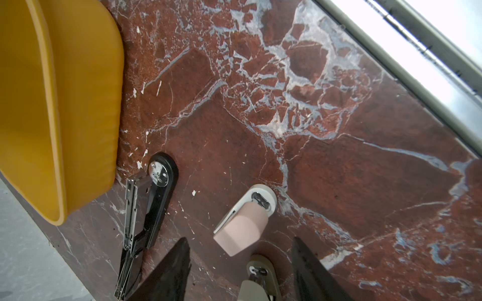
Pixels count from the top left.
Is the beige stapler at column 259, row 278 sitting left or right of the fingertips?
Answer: Right.
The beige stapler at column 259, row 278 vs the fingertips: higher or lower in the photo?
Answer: Lower.
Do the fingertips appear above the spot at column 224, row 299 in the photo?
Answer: Yes.
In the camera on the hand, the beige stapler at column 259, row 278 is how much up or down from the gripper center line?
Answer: Down by 91 mm.
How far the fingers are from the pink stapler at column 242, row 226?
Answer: 27 mm.
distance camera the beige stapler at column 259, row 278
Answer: 164 mm.
